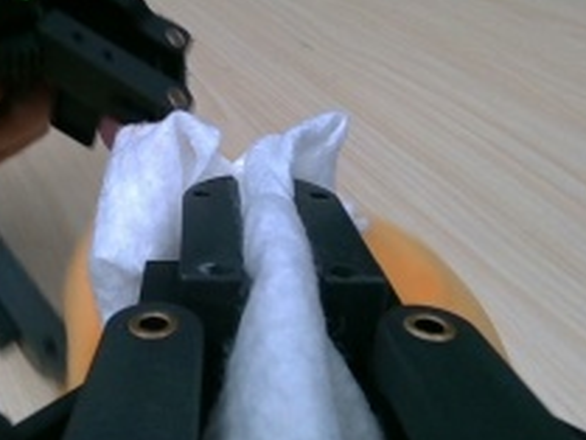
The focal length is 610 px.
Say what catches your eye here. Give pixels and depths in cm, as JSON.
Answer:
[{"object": "white wipe", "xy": [273, 404], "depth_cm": 6.5}]

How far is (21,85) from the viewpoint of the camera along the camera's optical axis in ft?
0.615

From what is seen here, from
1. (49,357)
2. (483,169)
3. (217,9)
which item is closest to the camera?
(49,357)

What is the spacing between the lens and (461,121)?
35.7 cm

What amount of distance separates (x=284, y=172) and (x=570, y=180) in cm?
24.7

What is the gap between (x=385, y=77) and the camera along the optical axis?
0.391 m

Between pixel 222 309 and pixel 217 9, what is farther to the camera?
pixel 217 9

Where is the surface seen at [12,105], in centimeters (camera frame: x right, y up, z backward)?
(-9.3, 3.8, -18.9)

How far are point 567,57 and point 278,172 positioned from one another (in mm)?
348

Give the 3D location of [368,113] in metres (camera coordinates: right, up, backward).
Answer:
(0.043, 0.062, -0.362)

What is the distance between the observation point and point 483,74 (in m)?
0.392

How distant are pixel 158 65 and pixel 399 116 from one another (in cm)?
20.9

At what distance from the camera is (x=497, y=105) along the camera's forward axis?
1.212ft

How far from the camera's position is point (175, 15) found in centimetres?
45.2

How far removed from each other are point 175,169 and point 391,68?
306 mm

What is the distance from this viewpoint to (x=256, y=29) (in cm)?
43.7

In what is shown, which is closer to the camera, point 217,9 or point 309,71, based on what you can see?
point 309,71

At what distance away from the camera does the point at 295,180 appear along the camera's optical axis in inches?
4.67
